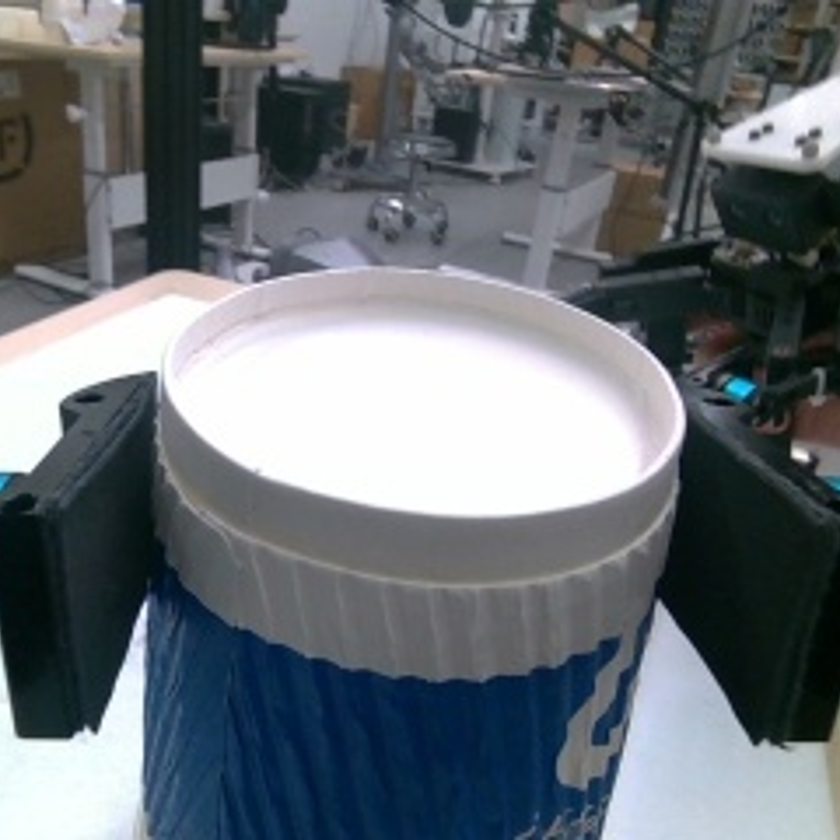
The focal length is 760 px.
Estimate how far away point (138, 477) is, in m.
0.091
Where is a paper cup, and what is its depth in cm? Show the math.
Position in the image: (421, 428)
Edge pixels: (165, 547), (658, 570)
Apparent size = √((658 − 165)² + (570 − 547)²) = 494 px
Physical size ≈ 5.3 cm
Distance = focal length × physical size / apparent size = 760 × 5.3 / 494 = 8.2 cm
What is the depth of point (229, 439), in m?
0.084
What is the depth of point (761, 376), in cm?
28.2
